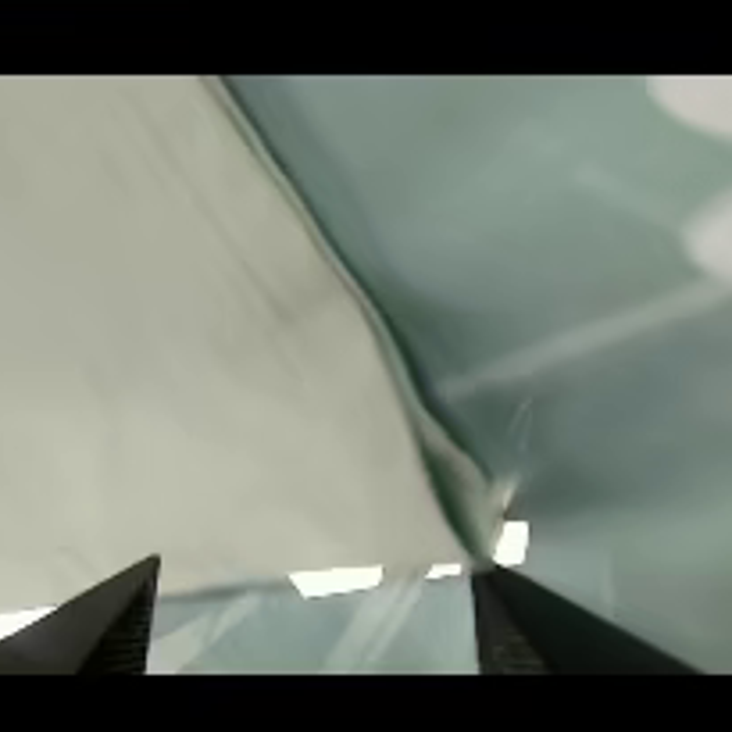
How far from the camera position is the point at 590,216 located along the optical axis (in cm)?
13.8

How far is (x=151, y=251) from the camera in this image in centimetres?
18.6

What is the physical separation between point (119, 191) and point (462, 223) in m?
0.079

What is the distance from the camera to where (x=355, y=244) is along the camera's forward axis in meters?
0.160

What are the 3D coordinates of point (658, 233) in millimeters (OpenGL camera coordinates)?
(46, 21, -135)

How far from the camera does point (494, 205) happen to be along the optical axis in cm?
14.4

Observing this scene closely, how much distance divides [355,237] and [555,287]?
1.53 inches

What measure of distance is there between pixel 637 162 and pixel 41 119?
125mm

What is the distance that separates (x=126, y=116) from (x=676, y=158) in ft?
0.346

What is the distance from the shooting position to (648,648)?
0.143m

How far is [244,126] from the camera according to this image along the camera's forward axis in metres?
0.158

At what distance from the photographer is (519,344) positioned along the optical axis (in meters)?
0.156

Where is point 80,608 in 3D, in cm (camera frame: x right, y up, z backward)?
(-5.5, -4.7, -15.3)

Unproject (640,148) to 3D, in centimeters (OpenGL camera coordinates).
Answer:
(4.1, 3.3, -13.0)

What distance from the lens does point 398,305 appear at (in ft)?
0.536

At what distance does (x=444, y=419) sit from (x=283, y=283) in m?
0.044

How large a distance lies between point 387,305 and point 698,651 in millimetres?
100

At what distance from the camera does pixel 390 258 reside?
0.159 meters
